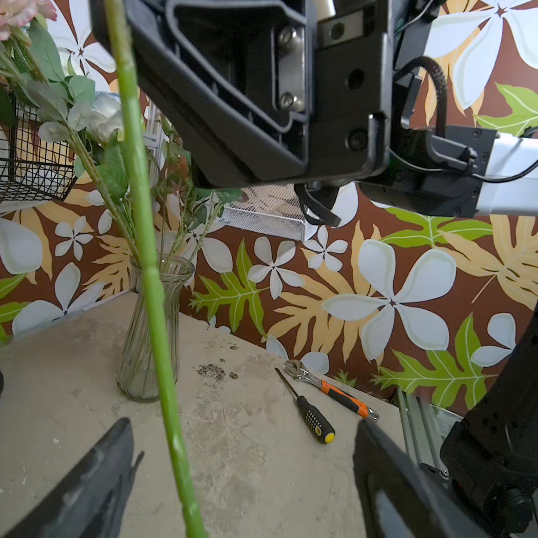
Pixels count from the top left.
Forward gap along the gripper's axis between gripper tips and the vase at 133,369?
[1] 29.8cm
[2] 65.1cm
[1] 29.8cm
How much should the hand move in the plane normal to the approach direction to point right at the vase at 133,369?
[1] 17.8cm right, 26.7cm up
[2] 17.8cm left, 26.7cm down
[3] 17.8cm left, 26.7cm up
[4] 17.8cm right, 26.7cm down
[2] 17.8cm left, 26.7cm down
